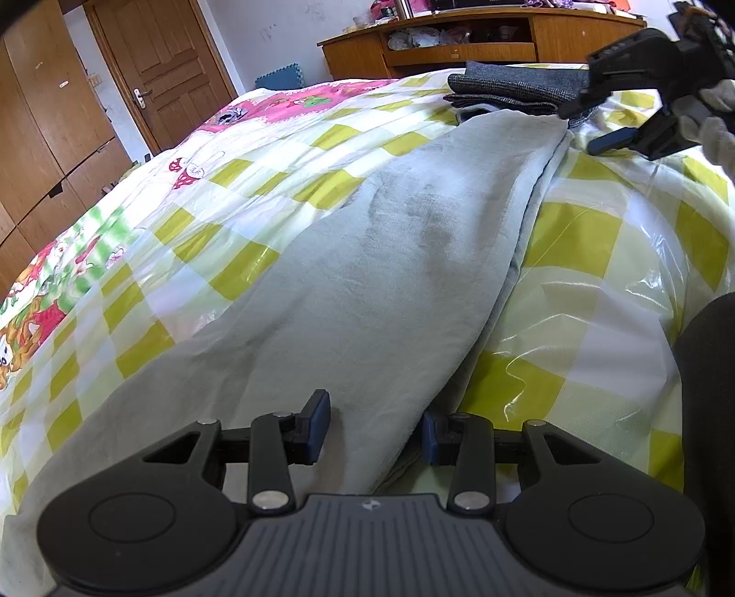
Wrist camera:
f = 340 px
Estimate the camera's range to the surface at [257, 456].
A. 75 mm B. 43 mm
A
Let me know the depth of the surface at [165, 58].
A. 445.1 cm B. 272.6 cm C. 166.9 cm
C
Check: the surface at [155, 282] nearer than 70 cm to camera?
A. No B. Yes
B
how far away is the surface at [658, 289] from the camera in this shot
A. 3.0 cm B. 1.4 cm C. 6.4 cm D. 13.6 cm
D
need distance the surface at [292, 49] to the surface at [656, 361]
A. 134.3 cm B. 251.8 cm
B
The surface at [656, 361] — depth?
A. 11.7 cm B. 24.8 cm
A
